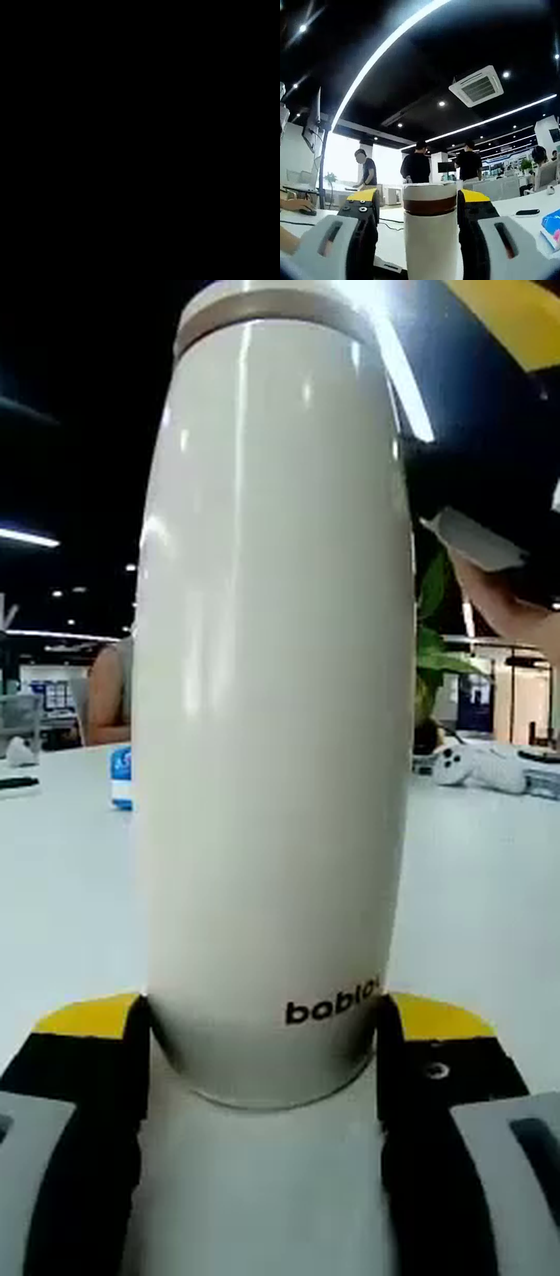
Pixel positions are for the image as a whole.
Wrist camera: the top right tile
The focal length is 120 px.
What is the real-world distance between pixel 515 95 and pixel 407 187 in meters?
3.820

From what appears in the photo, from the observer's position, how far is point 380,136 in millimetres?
4473

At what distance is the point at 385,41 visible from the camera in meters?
1.186

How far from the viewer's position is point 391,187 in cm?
470.1

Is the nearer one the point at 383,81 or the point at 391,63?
the point at 391,63

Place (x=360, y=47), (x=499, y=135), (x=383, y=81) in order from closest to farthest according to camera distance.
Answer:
(x=360, y=47), (x=383, y=81), (x=499, y=135)

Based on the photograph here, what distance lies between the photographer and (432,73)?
2.198 metres

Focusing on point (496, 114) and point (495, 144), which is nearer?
point (496, 114)

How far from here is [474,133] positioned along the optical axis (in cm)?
486.0

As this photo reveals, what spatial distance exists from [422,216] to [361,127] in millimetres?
4322

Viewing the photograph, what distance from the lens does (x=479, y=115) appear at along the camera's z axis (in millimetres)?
3582

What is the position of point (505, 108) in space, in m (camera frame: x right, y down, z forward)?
(2.699, -0.973, 3.103)

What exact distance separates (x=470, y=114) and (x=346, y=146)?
14.705ft

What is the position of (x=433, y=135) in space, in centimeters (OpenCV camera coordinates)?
(52.2, -17.4, 487.0)

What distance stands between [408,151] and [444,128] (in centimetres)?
238.0

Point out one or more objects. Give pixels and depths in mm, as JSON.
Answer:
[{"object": "white lid", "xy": [430, 191], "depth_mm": 107}]

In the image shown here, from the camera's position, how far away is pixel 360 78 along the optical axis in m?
1.688

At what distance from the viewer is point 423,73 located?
219.1 cm
